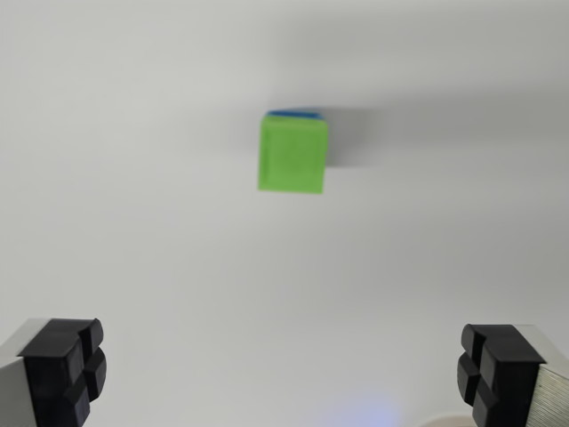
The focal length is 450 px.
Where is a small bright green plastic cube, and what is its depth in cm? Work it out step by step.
Pixel: (293, 141)
Edges: (260, 152), (326, 156)
Span in the image = sqrt((326 - 260)^2 + (156 - 152)^2) = 66 px
Physical span: about 5.2 cm
Distance from the camera = focal length * physical span / span in the image = 450 * 5.2 / 66 = 35.5 cm
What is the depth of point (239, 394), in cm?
54.8
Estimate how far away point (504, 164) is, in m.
0.466
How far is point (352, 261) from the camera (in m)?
0.497
